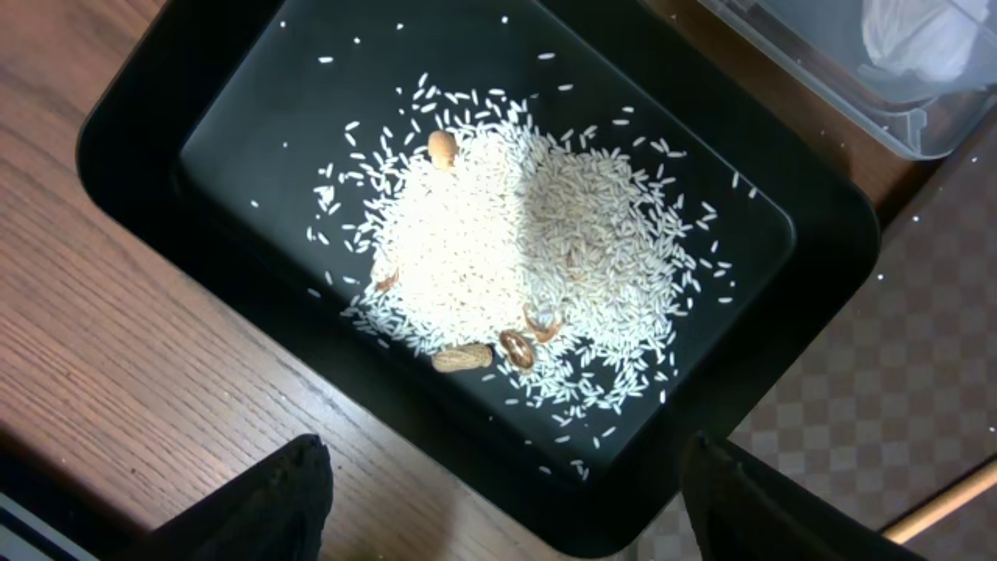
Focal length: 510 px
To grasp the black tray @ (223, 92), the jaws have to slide left.
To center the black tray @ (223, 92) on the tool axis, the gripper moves 4.9 in to the left and 1.9 in up.
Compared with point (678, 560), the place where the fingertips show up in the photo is higher.
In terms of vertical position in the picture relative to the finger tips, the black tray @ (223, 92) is further up.
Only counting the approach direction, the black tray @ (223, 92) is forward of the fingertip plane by 6.6 in.
